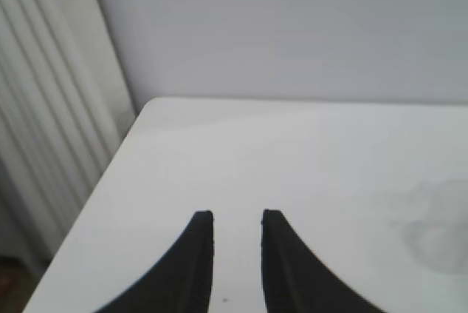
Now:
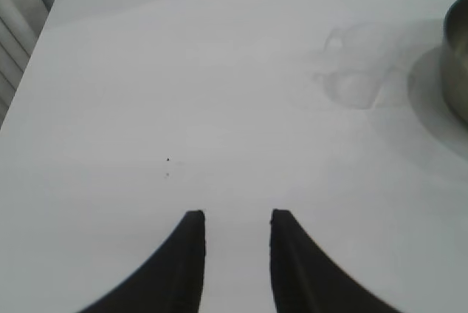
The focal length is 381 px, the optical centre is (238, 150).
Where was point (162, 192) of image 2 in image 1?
out of view
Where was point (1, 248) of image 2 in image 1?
out of view
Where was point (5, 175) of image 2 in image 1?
[63, 286]
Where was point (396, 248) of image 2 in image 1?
out of view
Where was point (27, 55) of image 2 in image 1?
[109, 155]
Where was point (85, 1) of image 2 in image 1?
[170, 114]
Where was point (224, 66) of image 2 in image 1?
[295, 197]
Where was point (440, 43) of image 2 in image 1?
out of view
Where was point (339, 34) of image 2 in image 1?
[422, 176]
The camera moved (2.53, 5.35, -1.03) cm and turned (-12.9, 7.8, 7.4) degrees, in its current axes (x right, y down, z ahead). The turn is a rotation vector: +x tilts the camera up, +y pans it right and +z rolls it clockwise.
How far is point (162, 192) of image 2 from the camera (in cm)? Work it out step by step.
Same point in image 1: out of view, so can't triangulate
Depth by eye ≈ 40.2 cm
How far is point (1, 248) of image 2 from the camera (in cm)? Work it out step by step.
Same point in image 1: out of view, so can't triangulate
Depth by eye ≈ 37.6 cm
